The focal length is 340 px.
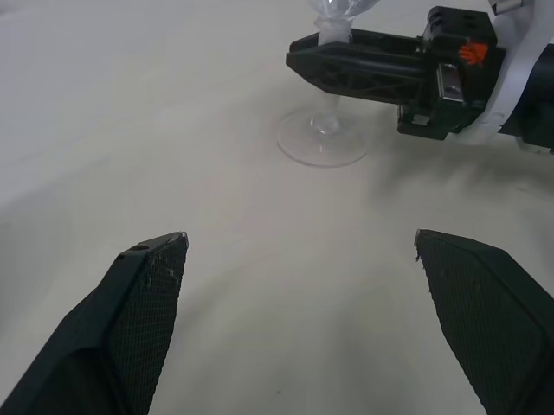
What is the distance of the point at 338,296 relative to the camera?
0.543ft

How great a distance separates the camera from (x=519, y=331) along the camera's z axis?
6.2 cm

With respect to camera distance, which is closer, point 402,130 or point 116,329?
point 116,329

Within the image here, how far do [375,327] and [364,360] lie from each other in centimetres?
1.5

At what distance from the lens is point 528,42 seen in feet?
0.46

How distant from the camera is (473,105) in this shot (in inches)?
6.16

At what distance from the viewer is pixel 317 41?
176 mm

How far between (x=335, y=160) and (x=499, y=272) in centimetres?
17.3

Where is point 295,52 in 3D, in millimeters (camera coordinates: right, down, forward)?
(10, -82, 176)

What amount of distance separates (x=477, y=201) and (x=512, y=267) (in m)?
0.16

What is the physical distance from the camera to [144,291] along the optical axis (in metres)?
0.07

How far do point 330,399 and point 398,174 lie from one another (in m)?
0.15

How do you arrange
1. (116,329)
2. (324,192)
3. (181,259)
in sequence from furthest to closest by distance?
(324,192), (181,259), (116,329)

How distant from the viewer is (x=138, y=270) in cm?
7.3

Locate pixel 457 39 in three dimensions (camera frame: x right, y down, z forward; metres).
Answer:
(0.082, -0.077, 0.153)

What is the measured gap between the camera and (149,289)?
75 mm

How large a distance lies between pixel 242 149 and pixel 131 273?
7.05 inches

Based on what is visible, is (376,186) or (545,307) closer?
(545,307)

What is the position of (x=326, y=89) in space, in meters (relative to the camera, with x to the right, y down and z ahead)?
(0.027, -0.065, 0.184)

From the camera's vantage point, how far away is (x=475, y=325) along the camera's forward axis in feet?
0.24

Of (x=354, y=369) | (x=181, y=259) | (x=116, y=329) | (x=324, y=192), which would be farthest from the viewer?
(x=324, y=192)

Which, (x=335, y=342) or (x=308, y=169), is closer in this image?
(x=335, y=342)
